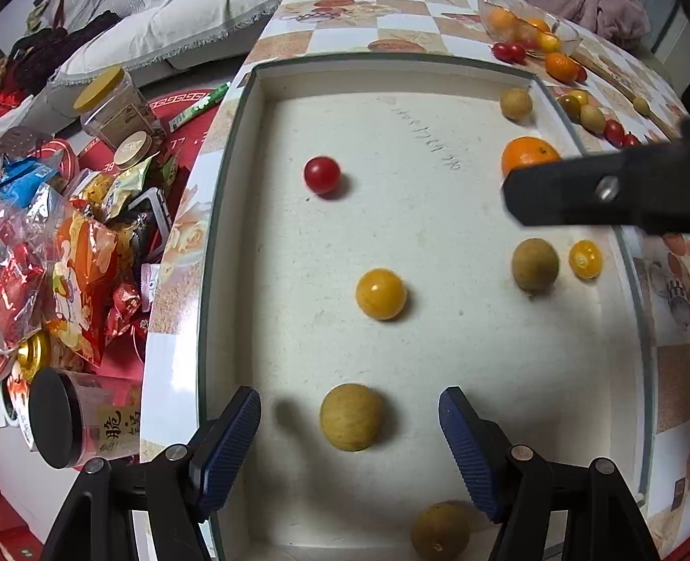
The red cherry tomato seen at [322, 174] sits 0.150 meters from the camera.
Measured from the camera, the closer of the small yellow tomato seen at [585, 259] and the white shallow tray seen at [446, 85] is the small yellow tomato.
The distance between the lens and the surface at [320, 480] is 0.116 meters.
